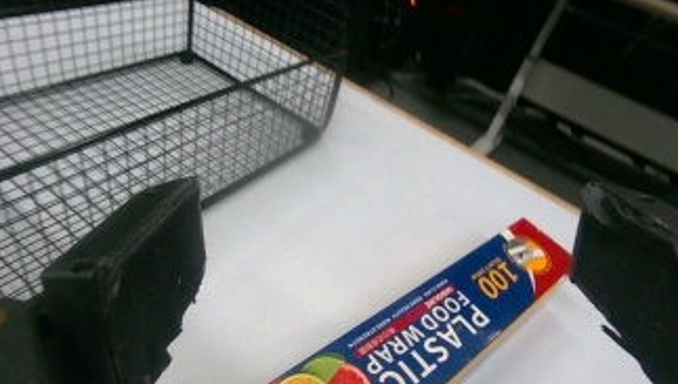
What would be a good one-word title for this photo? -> Tabletop
From the camera, how far is the spot at pixel (x=448, y=51) (centimeters)? No need to be exact. Digits only. -> 221
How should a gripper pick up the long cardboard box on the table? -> Grip it gently across its narrow width near the middle so the cardboard isn't crushed.
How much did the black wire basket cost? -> Can't tell from the photo.
What margin of depth does the spot at pixel (x=532, y=64) have over the box at (x=401, y=361) (centimeters)? No need to be exact. Digits only. -> 141
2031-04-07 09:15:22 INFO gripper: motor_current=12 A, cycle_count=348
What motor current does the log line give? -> 12 A
